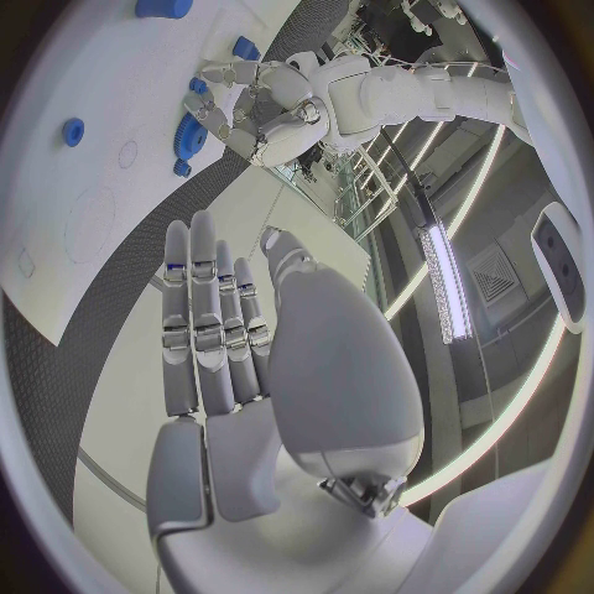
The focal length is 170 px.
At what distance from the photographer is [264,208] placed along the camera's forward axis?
1.075 m

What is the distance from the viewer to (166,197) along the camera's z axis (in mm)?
196

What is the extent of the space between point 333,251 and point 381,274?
1.482m

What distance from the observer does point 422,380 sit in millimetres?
1492

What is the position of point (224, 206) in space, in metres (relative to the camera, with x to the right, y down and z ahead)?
(-0.433, -0.470, 0.979)

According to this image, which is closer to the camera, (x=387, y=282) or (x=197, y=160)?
(x=197, y=160)

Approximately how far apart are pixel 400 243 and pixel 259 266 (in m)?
2.310

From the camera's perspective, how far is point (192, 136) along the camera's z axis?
15.0cm

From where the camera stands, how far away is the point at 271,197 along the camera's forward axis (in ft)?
3.556

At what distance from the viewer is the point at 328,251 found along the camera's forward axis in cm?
124.8

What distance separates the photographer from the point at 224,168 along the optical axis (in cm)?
36.3

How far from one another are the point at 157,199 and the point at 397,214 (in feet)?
10.376

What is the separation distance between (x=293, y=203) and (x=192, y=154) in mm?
1045

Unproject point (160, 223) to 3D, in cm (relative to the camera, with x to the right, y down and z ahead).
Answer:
(-21.5, -9.6, 21.5)

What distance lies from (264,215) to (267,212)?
0.034 m

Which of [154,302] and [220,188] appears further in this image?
[154,302]

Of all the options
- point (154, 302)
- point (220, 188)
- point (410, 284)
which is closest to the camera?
point (220, 188)

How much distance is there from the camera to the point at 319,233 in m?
1.213

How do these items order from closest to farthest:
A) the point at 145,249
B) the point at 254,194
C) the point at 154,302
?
the point at 145,249 → the point at 154,302 → the point at 254,194

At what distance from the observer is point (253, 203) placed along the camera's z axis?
1049mm

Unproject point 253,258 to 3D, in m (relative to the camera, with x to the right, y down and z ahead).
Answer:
(-0.249, -0.201, 1.069)

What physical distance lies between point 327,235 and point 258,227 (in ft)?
1.720

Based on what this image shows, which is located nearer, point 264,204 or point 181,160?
point 181,160
